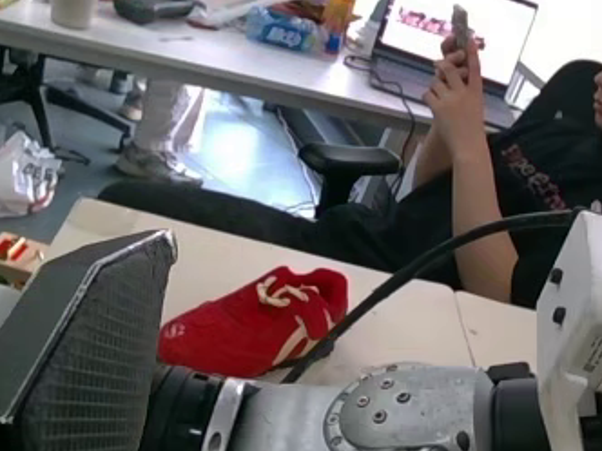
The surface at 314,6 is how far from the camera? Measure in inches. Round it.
57
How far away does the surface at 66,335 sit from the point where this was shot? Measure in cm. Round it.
7
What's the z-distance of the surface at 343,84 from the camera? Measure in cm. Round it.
129
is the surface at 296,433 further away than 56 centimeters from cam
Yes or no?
No.
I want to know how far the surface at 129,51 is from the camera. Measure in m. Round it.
1.15
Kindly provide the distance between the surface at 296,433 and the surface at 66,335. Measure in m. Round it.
0.20
